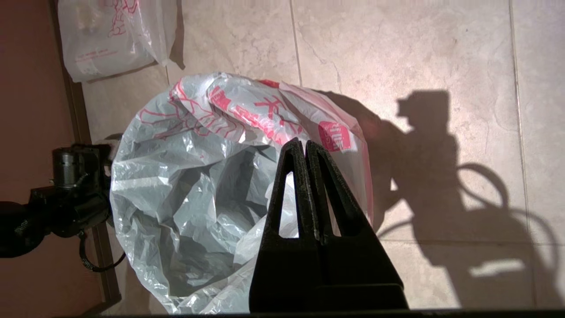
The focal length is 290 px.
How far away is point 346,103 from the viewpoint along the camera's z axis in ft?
1.538

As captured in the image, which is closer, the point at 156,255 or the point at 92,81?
the point at 156,255

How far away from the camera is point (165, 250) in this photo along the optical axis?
339mm

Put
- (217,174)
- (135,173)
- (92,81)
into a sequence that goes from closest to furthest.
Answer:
(135,173) → (217,174) → (92,81)

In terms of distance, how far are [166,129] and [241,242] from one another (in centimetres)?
17.3

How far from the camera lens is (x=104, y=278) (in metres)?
0.762

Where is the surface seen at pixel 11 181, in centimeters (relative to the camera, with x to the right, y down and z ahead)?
(-59.3, 4.9, 60.9)

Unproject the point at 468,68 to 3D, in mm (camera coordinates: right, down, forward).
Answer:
(257, -127, 393)

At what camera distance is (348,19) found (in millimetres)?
451

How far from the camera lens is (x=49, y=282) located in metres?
0.658

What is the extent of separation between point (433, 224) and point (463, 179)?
3.19 inches

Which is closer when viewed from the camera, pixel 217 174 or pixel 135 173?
pixel 135 173

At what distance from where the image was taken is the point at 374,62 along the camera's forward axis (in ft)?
1.453

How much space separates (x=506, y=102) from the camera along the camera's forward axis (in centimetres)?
37.9

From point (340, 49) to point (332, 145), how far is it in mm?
291

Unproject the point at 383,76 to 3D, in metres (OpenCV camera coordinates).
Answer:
(0.155, -0.128, 0.439)

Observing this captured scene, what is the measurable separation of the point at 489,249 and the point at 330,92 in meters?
0.335

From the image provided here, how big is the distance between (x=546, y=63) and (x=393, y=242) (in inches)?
12.50

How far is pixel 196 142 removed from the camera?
351 mm

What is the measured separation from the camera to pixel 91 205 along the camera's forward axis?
451 millimetres

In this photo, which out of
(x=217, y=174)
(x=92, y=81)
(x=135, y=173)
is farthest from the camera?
(x=92, y=81)

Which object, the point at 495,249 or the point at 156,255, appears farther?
the point at 495,249

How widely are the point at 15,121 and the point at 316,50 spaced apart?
67.6 centimetres
